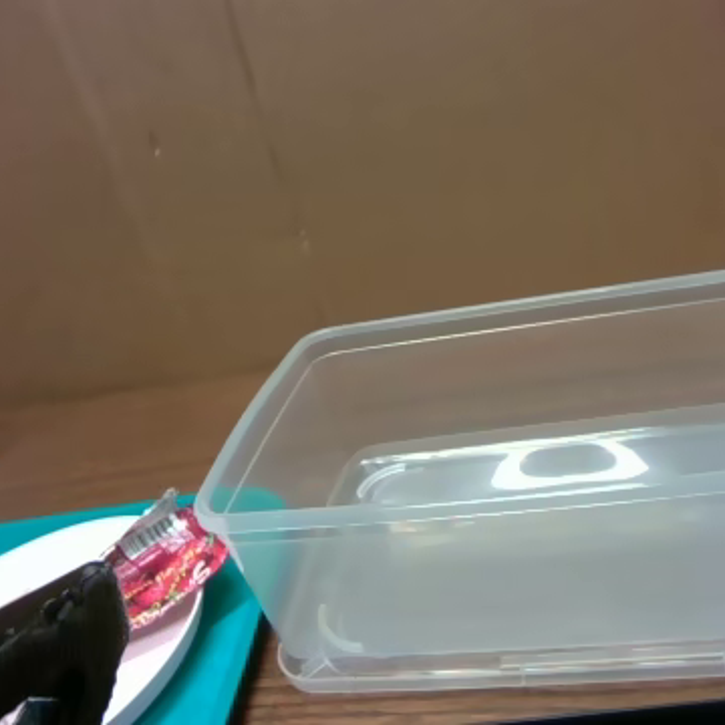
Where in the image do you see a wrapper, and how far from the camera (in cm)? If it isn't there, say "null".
(162,564), 35.4 centimetres
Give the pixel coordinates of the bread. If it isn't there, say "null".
null
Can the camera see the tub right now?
yes
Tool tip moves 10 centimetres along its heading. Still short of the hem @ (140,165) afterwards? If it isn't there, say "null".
null
